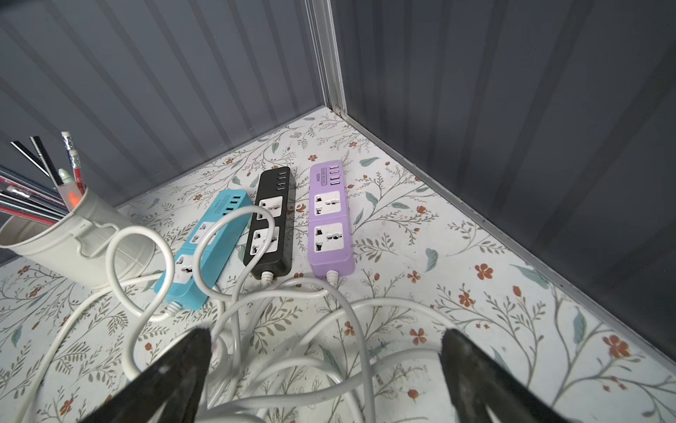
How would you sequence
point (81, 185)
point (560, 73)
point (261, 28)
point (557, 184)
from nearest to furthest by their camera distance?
point (560, 73)
point (557, 184)
point (81, 185)
point (261, 28)

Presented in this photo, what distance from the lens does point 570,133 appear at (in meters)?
0.199

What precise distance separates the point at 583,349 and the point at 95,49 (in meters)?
0.651

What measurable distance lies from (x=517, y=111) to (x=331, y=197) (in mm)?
209

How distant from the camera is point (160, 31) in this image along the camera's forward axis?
1.203 ft

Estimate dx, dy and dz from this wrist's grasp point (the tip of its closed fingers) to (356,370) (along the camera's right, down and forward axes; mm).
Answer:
(26, 86, 117)

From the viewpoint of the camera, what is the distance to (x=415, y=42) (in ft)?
0.972

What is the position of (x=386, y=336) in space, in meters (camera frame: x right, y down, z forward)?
(0.056, 0.114, 0.224)

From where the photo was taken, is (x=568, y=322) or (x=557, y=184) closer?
(x=568, y=322)

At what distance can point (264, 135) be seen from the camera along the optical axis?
50.1cm

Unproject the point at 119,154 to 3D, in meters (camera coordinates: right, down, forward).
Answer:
(-0.379, -0.090, 0.432)

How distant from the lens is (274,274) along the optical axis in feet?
0.927

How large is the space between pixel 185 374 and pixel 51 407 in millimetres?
329

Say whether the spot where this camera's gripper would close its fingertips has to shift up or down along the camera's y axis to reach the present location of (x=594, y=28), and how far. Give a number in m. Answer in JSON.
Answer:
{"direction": "up", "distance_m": 0.164}

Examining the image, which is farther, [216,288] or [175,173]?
[175,173]

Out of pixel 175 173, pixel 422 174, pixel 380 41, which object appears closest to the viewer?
pixel 380 41

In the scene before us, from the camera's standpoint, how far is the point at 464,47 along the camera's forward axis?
0.807ft

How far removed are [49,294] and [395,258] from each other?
0.490m

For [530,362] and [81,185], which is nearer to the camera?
[530,362]

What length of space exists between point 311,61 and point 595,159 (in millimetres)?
465

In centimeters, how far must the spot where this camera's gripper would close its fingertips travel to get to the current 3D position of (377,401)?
14.6

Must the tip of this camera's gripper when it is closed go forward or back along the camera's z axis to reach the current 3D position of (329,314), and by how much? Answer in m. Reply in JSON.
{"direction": "forward", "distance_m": 0.146}

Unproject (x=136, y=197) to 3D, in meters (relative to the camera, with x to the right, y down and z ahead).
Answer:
(-0.369, -0.018, 0.458)

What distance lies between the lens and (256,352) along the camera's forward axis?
0.240 m

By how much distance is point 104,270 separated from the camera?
0.296 m

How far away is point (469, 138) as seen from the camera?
290mm
